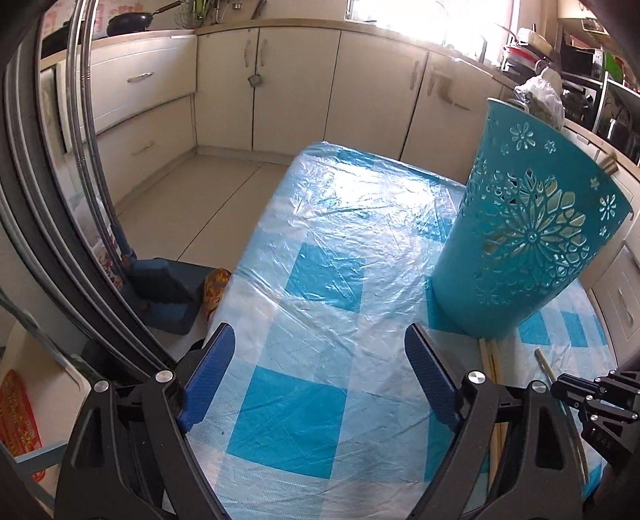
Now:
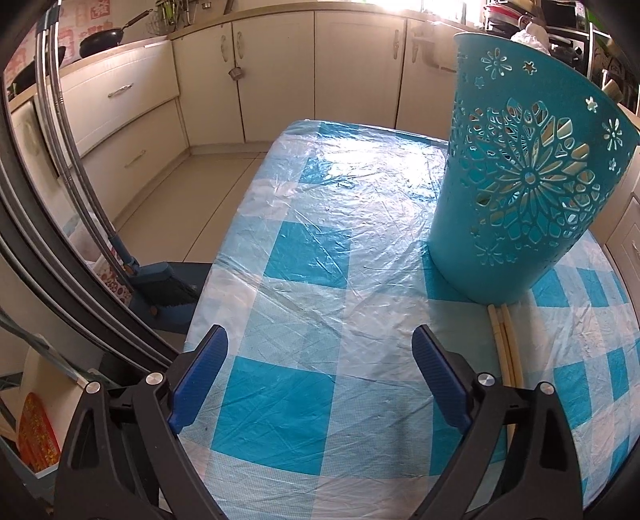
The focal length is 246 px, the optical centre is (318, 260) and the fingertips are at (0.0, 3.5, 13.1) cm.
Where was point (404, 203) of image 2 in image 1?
[412, 238]
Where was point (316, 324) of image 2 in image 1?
[331, 342]
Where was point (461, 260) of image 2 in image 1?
[461, 297]
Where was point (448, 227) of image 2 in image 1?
[453, 268]
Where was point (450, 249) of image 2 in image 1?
[452, 287]
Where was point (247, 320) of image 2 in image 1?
[267, 332]
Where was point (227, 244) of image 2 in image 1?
[248, 256]
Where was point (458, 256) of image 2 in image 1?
[459, 294]
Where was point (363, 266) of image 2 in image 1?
[375, 294]
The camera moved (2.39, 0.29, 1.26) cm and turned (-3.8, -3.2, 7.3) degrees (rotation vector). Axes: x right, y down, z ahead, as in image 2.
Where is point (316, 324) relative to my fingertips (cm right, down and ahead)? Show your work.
In image 1: (331, 342)
Lens distortion: small
With the camera's turn undone = (331, 342) rotated by (3.8, 3.2, -7.3) degrees = (354, 322)
Parallax in x = 354 - 316 = 38 px
Pixels from centre = 354 - 318 = 36 px
Depth = (focal length * move right - pixels from centre * move ahead) / parallax = (246 * 2.39 - 36 * 1.26) / 38 = (587.94 - 45.36) / 38 = 542.58 / 38 = 14.3 cm
Right of the camera = (x - centre x) * depth / focal length = (316 - 318) * 14.3 / 246 = -0.1 cm
Down from the camera = (y - centre y) * depth / focal length = (324 - 260) * 14.3 / 246 = 3.7 cm
Offset = (right, down, depth) - fingertips = (-0.1, 3.7, 14.3) - (0.0, 3.5, 13.1) = (-0.1, 0.2, 1.2) cm
Would the fingertips close on that exact spot? maybe
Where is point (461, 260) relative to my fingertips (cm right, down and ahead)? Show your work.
In image 1: (461, 297)
Lens distortion: too large to triangulate
Depth by eye ≈ 14.1 cm
Right of the camera ≈ 9.3 cm
Down from the camera ≈ 0.0 cm
Offset = (right, down, depth) - fingertips = (9.3, 0.0, 14.1) - (0.0, 3.5, 13.1) = (9.3, -3.5, 1.0) cm
Would the fingertips close on that exact spot? no
